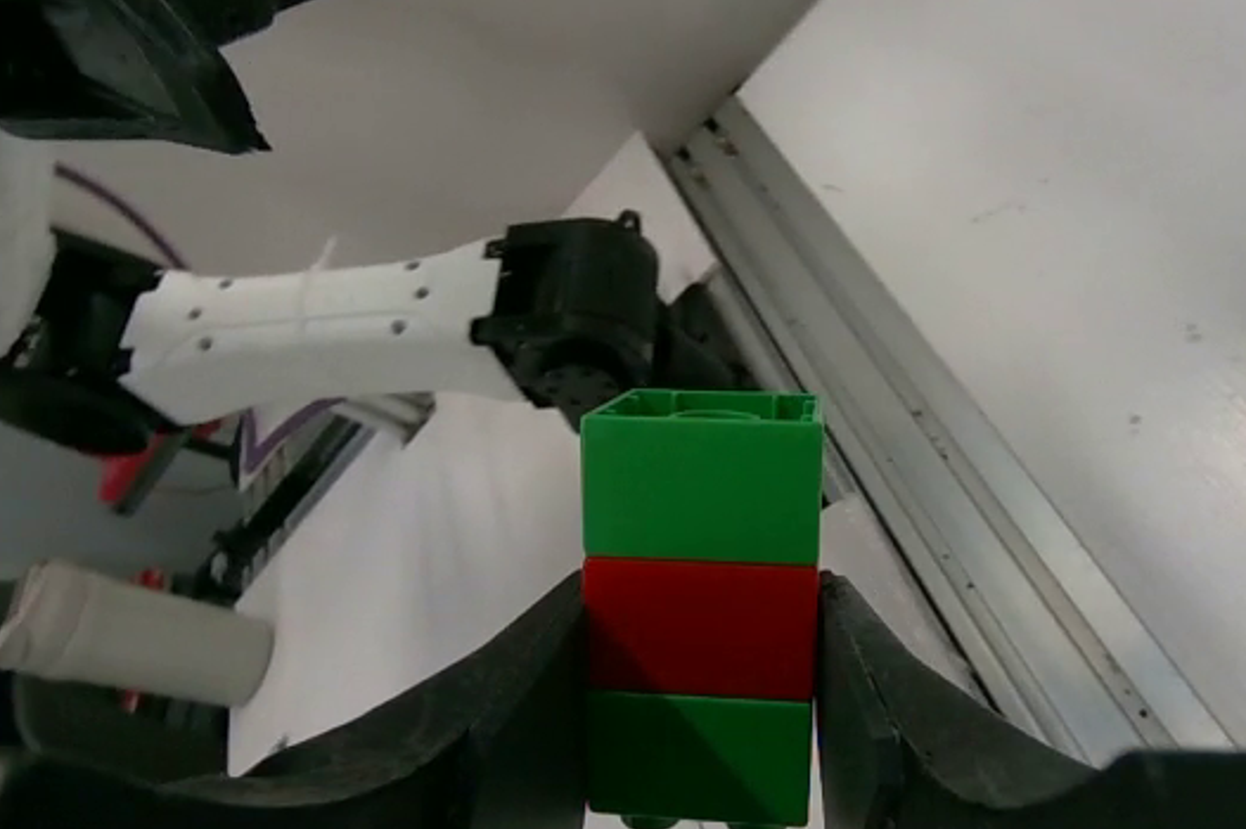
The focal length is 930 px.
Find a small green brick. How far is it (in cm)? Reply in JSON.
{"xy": [666, 754], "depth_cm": 12.6}
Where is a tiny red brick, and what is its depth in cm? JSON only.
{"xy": [704, 628], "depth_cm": 12.4}
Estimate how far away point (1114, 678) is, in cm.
33.6
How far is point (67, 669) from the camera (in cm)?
69.7
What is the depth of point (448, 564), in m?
0.666
